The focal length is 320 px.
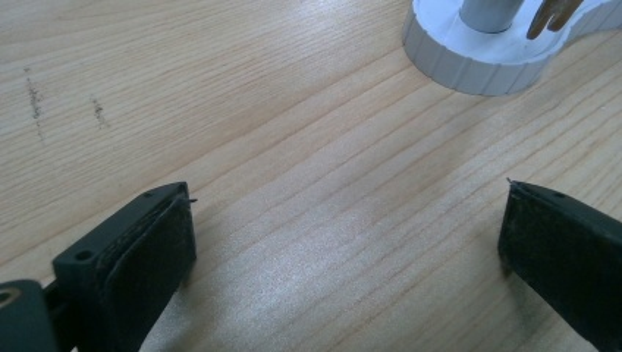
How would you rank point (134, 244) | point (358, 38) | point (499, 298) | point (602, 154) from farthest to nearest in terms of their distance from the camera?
1. point (358, 38)
2. point (602, 154)
3. point (499, 298)
4. point (134, 244)

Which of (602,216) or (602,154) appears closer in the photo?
(602,216)

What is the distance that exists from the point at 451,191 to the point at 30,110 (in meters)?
0.16

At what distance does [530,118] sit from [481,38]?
0.113ft

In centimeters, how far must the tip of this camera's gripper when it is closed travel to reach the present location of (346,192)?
0.9

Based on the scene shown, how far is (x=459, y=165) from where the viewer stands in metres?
0.11

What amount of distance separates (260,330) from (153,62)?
0.11 meters

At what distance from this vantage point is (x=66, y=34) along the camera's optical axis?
140 mm

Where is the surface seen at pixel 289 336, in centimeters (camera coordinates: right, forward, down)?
(-0.6, 8.6, 4.3)

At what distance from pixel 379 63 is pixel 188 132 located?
80 millimetres

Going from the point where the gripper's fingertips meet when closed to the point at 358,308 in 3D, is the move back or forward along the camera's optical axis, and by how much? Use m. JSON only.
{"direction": "back", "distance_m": 0.025}

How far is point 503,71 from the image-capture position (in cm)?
11.2

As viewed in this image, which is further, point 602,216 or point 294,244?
point 294,244

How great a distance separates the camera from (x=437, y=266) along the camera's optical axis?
0.09 metres

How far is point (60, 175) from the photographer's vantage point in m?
0.11

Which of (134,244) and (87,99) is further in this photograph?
(87,99)

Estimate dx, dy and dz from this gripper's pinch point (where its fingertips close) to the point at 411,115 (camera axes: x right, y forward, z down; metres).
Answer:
(0.028, 0.005, -0.030)

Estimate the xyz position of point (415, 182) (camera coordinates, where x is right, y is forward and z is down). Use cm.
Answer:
(3.5, 10.6, 0.2)

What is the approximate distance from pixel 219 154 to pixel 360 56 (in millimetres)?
70

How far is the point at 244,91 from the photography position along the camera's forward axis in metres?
0.12

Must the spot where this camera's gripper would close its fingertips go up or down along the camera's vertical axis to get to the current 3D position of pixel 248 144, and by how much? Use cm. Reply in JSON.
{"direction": "up", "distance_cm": 1.9}

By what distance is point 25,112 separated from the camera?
0.12m

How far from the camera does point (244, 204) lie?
10.3 cm

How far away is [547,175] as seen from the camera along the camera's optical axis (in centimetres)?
10.6

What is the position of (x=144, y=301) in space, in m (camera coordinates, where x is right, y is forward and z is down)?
(-0.035, 0.066, 0.026)

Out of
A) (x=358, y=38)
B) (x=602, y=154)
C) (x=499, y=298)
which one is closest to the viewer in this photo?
(x=499, y=298)
